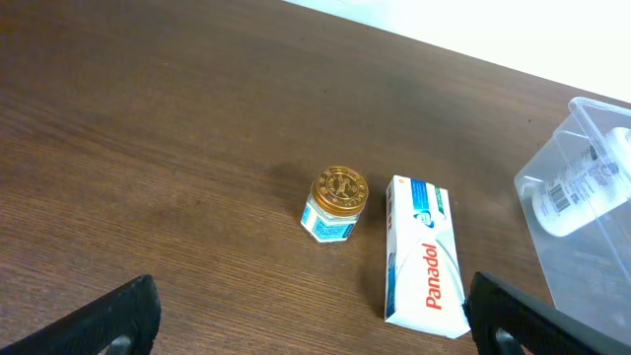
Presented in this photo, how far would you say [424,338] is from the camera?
0.722 feet

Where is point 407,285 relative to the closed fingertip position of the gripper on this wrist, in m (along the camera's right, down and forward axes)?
(0.062, 0.038, 0.118)

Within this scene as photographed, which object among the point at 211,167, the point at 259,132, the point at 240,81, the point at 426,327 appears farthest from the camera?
the point at 240,81

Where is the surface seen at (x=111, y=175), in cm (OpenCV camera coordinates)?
(-16.4, -0.2, 25.4)

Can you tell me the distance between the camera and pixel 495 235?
29.6 centimetres

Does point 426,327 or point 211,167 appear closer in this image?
point 426,327

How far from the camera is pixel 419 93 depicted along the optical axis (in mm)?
439

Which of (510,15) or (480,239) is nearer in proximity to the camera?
(480,239)

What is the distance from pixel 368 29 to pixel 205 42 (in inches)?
11.00

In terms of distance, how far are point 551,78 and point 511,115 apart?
21.0 cm

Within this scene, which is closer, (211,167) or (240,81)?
(211,167)

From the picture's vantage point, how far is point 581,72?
0.556 meters

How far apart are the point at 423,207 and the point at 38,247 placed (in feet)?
0.902

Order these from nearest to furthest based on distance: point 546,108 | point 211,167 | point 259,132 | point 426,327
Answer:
point 426,327
point 211,167
point 259,132
point 546,108

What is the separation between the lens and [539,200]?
0.302m

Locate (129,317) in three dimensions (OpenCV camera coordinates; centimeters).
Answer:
(-4.7, 3.5, 8.0)

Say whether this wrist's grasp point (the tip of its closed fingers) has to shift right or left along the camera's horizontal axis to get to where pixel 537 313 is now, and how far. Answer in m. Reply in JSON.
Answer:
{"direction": "right", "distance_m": 0.049}

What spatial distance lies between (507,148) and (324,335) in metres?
0.329

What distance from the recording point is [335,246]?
0.254m

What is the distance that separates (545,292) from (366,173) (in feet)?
0.598

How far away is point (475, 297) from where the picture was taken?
0.301 ft

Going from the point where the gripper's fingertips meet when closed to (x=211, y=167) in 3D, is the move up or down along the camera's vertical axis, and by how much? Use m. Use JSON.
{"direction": "up", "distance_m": 0.043}

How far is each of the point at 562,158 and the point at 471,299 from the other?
26.7 cm

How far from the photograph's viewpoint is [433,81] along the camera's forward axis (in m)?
0.469

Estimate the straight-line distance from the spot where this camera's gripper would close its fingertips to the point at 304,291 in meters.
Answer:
0.137

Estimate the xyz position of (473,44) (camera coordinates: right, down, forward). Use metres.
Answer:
(0.273, -0.232, 0.554)

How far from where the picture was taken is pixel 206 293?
0.689ft
